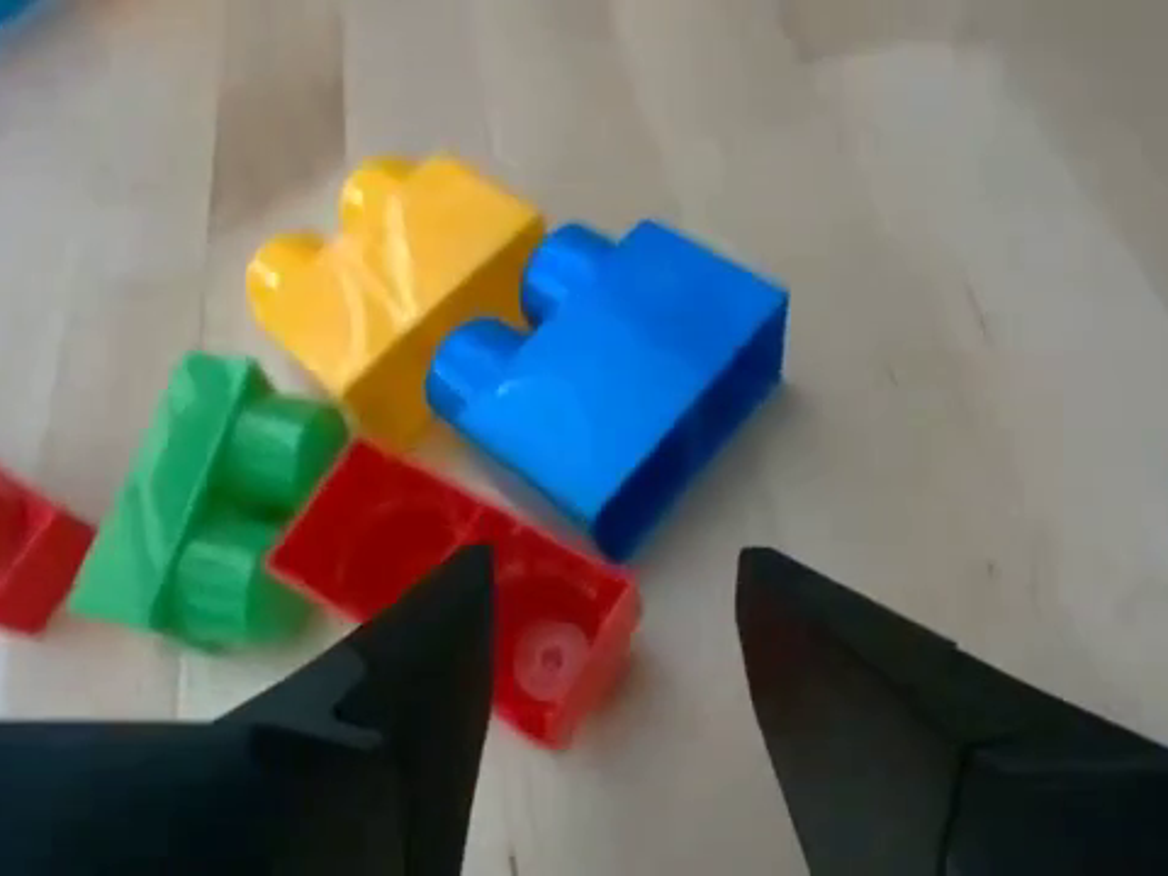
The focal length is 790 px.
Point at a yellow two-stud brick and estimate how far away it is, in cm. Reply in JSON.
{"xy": [363, 295], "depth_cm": 18.2}
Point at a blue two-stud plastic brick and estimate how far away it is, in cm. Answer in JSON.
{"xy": [602, 402], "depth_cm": 15.6}
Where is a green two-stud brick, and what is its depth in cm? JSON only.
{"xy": [239, 448], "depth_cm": 17.6}
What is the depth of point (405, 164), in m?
0.208
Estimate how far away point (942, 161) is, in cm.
20.3
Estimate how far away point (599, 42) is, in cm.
25.1
